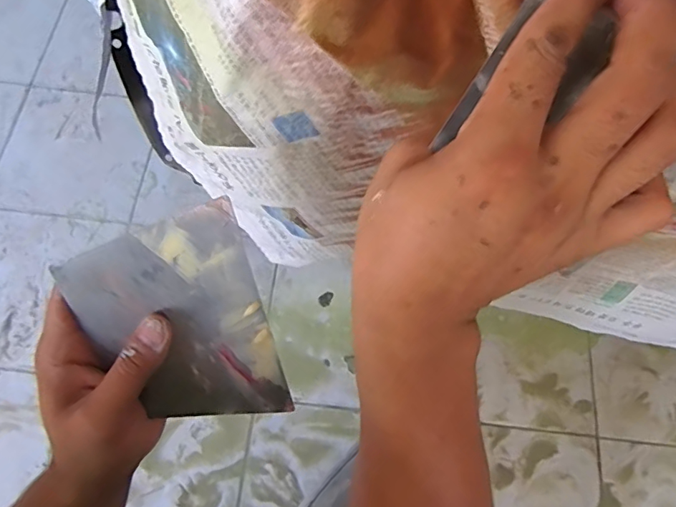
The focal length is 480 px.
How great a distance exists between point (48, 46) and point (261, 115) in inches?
42.56

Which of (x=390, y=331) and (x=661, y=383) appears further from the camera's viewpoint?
(x=661, y=383)

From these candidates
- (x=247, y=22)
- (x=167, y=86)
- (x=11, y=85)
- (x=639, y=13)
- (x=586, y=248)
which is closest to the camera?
(x=639, y=13)

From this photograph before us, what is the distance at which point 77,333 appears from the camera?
0.259 meters

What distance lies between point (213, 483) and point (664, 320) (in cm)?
69.6

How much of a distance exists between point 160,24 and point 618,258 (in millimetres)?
418

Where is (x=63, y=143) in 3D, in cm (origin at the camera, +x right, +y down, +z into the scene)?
(-58.5, -23.4, 101.6)

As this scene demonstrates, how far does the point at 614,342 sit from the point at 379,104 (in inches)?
32.78

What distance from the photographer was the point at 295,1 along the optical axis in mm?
219

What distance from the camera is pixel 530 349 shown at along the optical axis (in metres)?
0.884

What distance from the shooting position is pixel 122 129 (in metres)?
1.065

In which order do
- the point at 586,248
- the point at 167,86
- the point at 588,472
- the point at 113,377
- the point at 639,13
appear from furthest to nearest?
the point at 588,472 → the point at 167,86 → the point at 113,377 → the point at 586,248 → the point at 639,13

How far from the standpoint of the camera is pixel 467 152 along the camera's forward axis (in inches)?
6.36

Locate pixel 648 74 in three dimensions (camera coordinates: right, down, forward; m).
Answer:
(0.096, -0.055, 0.147)

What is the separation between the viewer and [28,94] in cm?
104.9

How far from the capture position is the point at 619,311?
0.498m

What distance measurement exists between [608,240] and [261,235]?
33.0 cm

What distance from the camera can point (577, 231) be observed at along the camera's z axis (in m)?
0.181

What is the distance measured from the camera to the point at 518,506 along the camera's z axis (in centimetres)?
79.0

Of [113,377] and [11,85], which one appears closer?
[113,377]

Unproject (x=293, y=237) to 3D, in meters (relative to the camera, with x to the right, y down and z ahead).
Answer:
(-0.042, -0.015, 0.444)

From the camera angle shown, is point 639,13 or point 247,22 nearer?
point 639,13

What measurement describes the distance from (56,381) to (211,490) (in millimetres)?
629
